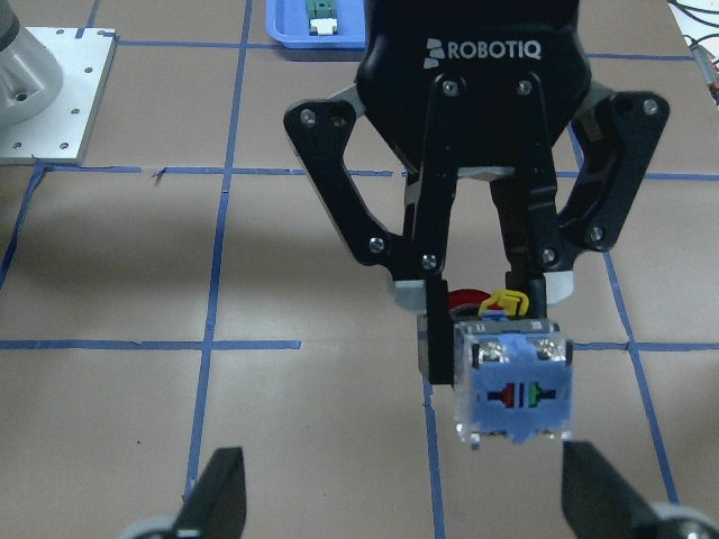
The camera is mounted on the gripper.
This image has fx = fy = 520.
Estimate the true distance between point (685,39) and point (8,76). No need to be exact.
Approximately 101 cm.
Camera-to-point (530,347) range? No need to be exact.
16 cm, roughly.
Point (193,142) and point (685,39): which one is nearer to the camera?
Point (193,142) is closer to the camera.
How far off is point (530,347) from point (672,347)? No need to be exact.
I'd say 54 cm.
Need depth of point (677,491) from the camera. No need to be exact.
The camera is 52 cm from point (677,491).
Estimate the distance from the camera to point (469,173). No need to be exact.
Looks like 18 cm.
Give the depth of point (8,76) relative to the camera. No need to be exact.
66 cm.
